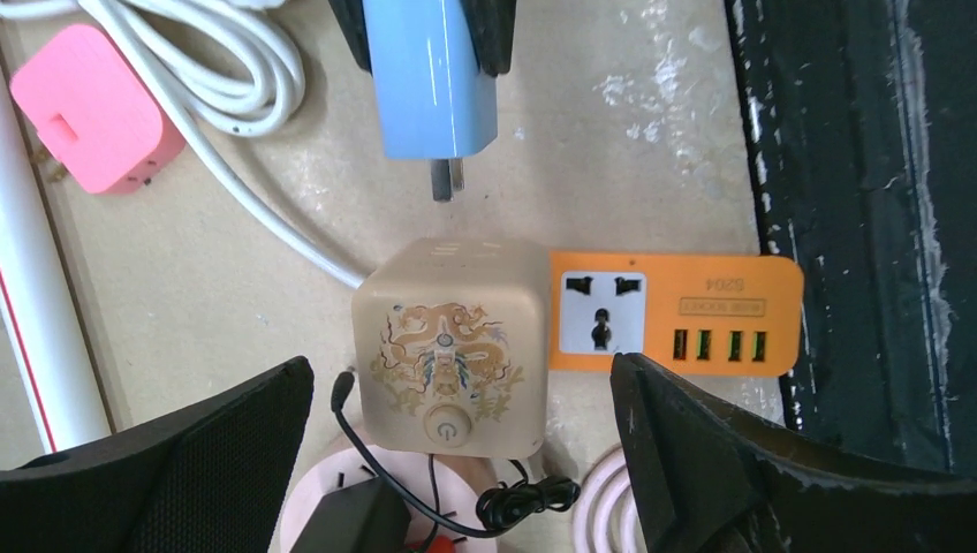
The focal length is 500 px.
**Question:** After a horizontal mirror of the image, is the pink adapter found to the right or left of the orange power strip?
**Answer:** right

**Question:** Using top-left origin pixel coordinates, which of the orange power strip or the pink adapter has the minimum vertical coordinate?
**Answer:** the pink adapter

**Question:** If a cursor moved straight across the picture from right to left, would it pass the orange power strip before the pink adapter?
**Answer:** yes

